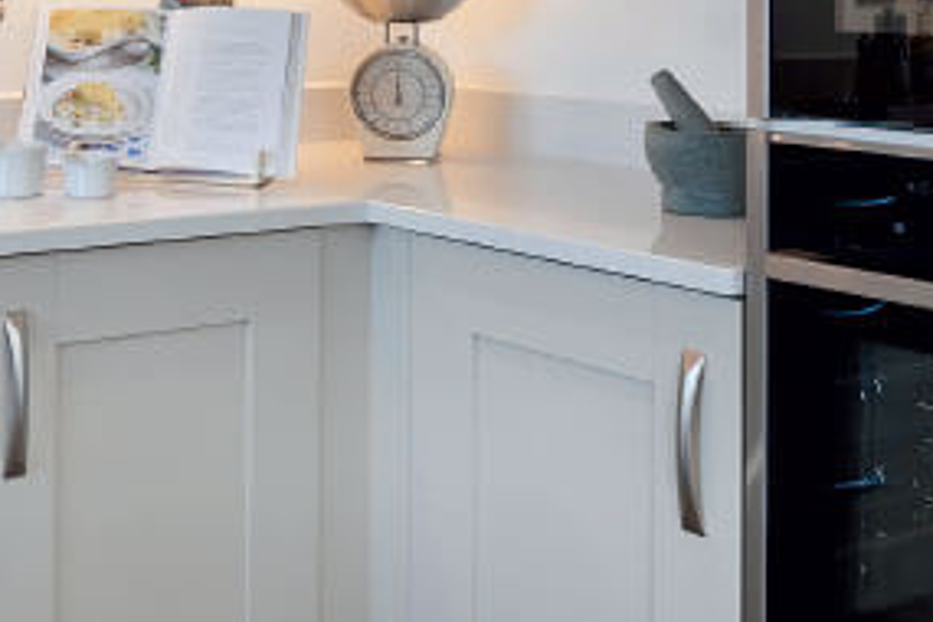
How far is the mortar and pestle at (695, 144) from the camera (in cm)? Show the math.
Endpoints: (667, 70), (667, 213)
True size ≈ 17.4 cm
Size in the image = 213 - 70 = 143 px
Focal length ≈ 1820 px
Depth = focal length · true size / size in the image = 1820 · 17.4 / 143 = 221.5 cm
